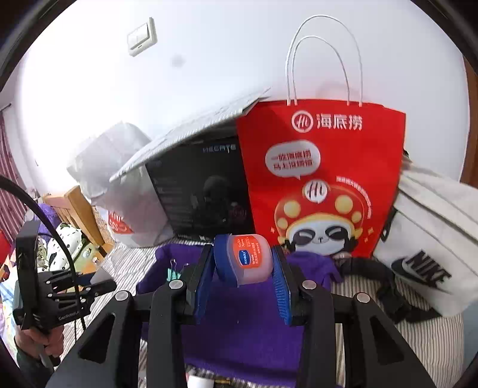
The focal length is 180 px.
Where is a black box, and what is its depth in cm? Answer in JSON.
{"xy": [200, 184], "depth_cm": 31.7}
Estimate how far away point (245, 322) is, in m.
0.245
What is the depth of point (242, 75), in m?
0.276
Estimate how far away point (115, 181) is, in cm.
30.5
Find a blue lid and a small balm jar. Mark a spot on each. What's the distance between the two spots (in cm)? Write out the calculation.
Blue lid: pixel (226, 274), depth ≈ 10.4 cm
Small balm jar: pixel (243, 258), depth ≈ 10.6 cm
Offset in the image plane ≈ 1.4 cm
Depth offset = 10.6 − 10.4 = 0.2 cm
Distance = √(offset in the image plane² + depth offset²) = √(1.4² + 0.2²) = 1.4 cm
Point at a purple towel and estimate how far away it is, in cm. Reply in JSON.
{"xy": [241, 338], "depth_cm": 22.3}
